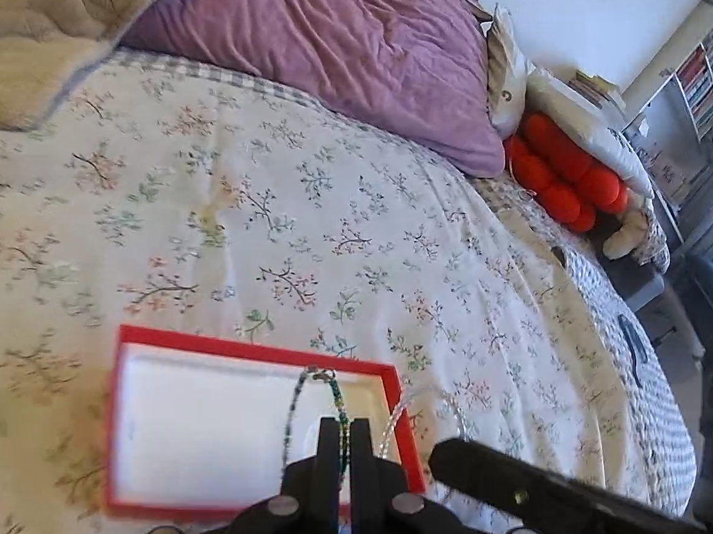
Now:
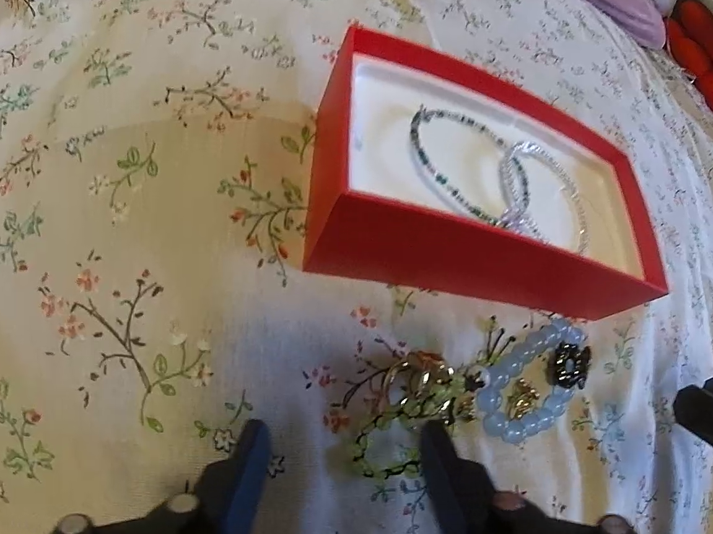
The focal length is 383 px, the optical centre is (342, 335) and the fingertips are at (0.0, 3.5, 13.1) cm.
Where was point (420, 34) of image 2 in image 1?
[214, 268]
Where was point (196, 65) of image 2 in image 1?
[27, 324]
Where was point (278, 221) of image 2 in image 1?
[89, 483]
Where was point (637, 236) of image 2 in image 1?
[400, 444]
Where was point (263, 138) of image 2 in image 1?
[74, 410]
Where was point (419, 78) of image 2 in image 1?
[183, 358]
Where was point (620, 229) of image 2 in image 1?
[385, 440]
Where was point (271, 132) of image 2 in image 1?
[80, 403]
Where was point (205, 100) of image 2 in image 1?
[31, 370]
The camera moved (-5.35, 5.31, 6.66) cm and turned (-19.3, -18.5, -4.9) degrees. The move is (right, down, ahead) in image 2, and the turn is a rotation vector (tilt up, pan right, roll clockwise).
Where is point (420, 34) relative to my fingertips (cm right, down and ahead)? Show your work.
In image 1: (214, 268)
Lens distortion: too large to triangulate
Estimated depth ≈ 20.5 cm
Right of the camera ≈ 5.5 cm
Down from the camera ≈ -21.3 cm
Offset = (right, down, depth) - fingertips = (5.5, -21.3, 20.5) - (0.0, 3.5, 13.1) = (5.5, -24.8, 7.4) cm
Between the fingers? no
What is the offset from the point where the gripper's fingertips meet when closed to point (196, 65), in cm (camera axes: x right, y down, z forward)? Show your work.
In image 1: (27, 324)
Lens distortion: too large to triangulate
Estimated depth ≈ 15.5 cm
Right of the camera ≈ -7.8 cm
Down from the camera ≈ -14.3 cm
Offset = (right, down, depth) - fingertips = (-7.8, -14.3, 15.5) - (0.0, 3.5, 13.1) = (-7.8, -17.8, 2.4) cm
Between the fingers? no
